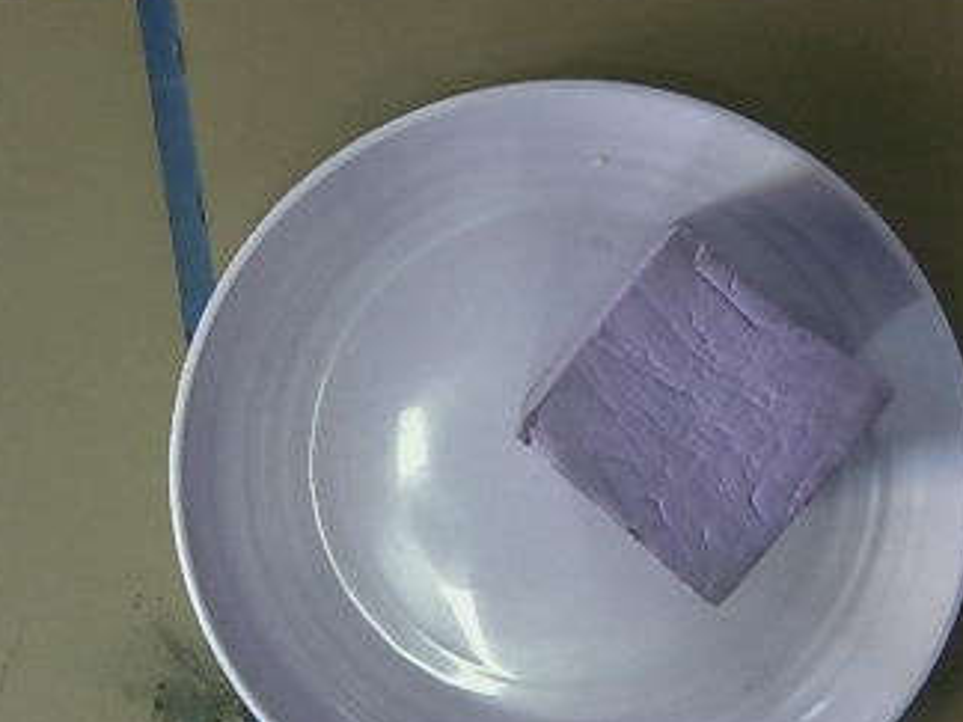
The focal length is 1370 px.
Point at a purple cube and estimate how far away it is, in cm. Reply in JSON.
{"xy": [702, 417], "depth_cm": 29.3}
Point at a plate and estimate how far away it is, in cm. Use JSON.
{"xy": [432, 619], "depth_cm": 36.9}
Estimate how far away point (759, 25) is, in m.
0.34
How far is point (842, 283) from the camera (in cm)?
33.3
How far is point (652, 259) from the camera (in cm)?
29.1
